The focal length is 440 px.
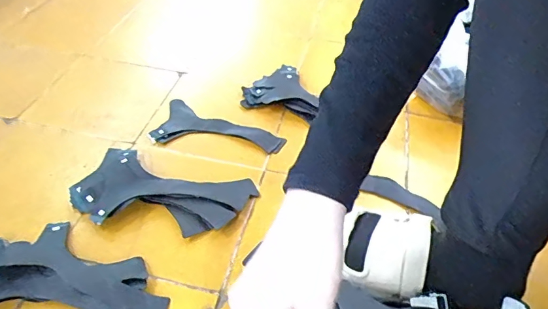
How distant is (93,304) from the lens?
45.0 centimetres

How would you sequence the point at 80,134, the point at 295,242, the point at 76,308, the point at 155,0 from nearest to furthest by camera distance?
the point at 295,242
the point at 76,308
the point at 80,134
the point at 155,0

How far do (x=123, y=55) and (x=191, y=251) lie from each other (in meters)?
0.919

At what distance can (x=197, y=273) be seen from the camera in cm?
49.4

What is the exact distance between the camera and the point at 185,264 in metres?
0.502

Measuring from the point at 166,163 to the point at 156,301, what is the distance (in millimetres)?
213

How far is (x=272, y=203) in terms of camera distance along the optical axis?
578 mm

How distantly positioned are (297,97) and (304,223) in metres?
0.451

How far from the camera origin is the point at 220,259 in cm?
51.0

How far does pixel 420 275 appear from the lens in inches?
16.11

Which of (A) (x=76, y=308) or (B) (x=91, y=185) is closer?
(A) (x=76, y=308)

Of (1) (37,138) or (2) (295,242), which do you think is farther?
(1) (37,138)

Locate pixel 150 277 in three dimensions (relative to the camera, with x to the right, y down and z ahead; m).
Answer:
(-0.137, 0.136, 0.485)

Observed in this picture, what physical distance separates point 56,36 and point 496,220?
104.2 centimetres

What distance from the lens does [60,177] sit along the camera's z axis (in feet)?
1.934

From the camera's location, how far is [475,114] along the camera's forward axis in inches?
12.13

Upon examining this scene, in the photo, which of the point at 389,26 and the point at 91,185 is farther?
the point at 91,185

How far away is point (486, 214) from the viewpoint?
33.2cm

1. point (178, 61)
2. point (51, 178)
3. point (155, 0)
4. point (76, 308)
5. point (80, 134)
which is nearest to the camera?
point (76, 308)

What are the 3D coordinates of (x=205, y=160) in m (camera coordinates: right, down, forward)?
(-0.099, 0.008, 0.631)

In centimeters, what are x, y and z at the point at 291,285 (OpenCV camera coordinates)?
(1.2, 8.4, 28.1)

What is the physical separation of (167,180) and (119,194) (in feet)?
0.200

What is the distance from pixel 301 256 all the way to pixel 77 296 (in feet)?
0.947
